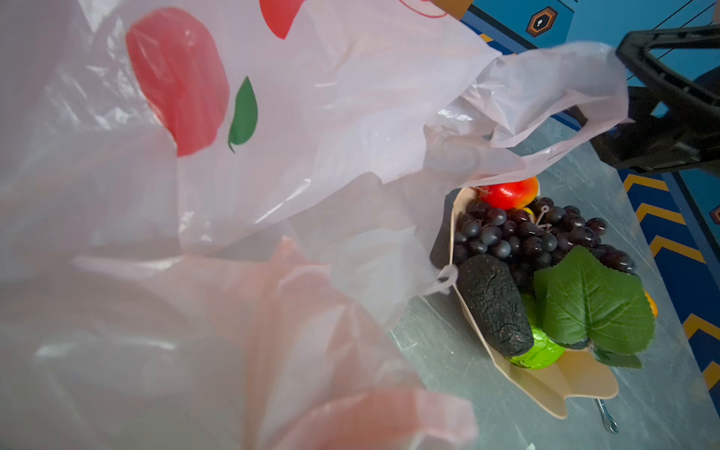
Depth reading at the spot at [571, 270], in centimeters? 22.1
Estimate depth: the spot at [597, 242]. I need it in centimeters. 26.1
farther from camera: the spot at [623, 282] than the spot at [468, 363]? nope
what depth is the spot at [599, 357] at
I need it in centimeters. 21.2
